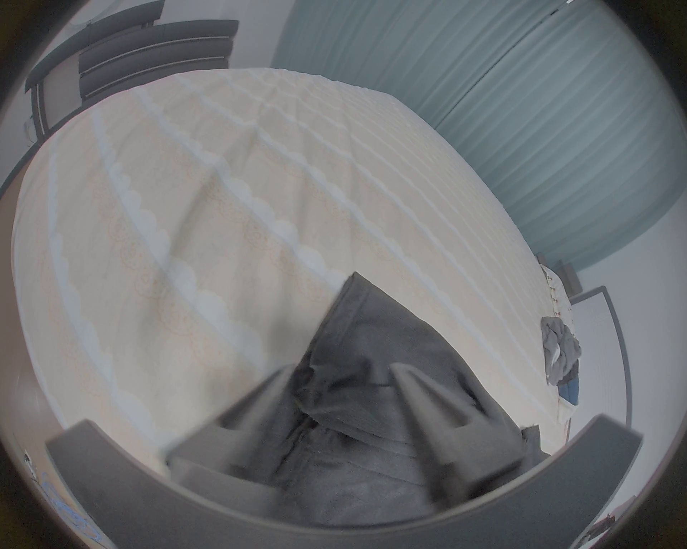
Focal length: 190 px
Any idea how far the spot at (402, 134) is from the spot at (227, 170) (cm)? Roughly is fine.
Estimated: 48 cm.

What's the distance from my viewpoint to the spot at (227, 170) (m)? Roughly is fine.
Close to 0.14 m.

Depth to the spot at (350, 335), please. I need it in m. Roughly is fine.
The depth is 0.12 m.

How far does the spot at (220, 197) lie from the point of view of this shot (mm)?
I'd estimate 125 mm.

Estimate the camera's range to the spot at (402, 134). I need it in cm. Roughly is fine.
It's roughly 41 cm from the lens.

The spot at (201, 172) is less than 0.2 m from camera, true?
Yes

